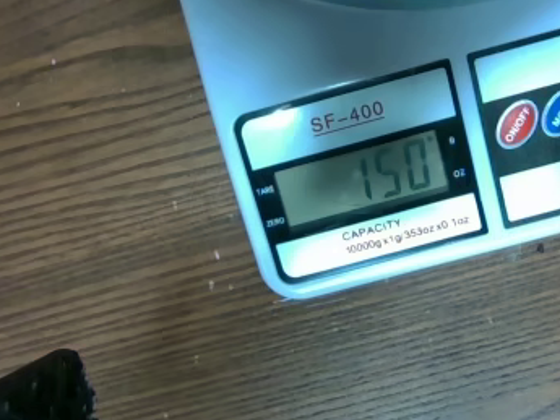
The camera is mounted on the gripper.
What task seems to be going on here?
Weighing something
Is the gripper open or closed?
It's not possible to tell, because only a black shape at the lower left edge is in view.
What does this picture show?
A pale digital scale with a lit display sits on a dark wood-grain surface, with part of a black object at the lower left edge.
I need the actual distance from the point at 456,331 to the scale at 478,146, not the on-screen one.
The point at 456,331 and the scale at 478,146 sit about 67 millimetres from each other.
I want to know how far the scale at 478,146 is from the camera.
The scale at 478,146 sits 156 millimetres from the camera.
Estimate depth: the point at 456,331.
By my estimate, the point at 456,331 is 180 millimetres from the camera.
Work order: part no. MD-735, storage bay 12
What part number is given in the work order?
The part number is MD-735.
